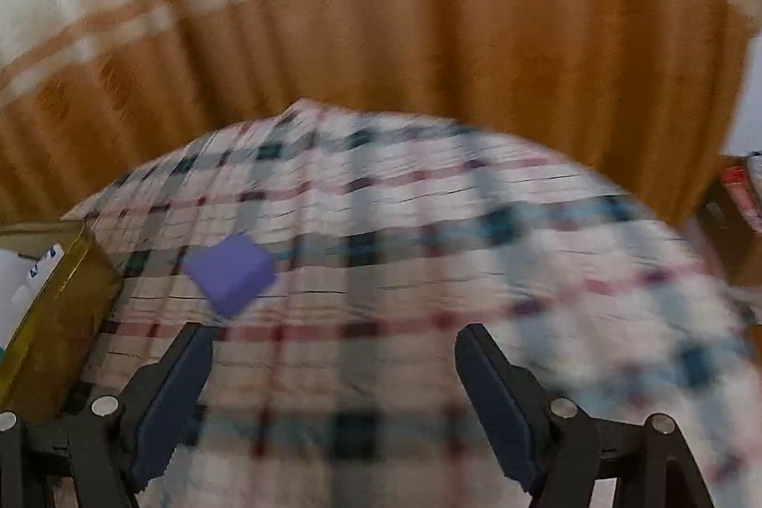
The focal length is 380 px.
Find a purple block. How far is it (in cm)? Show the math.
Location: (235, 269)
Edge pixels: (203, 291), (261, 248)
Apparent size = √((261 − 203)² + (291 − 248)²) = 72 px
Physical size ≈ 4.1 cm
Distance from the camera = focal length × physical size ÷ apparent size = 380 × 4.1 ÷ 72 = 21.6 cm
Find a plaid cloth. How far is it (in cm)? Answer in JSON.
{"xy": [332, 470], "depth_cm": 13.2}
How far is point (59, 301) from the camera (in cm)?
17.8
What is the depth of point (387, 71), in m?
0.438
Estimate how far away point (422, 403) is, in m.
0.146
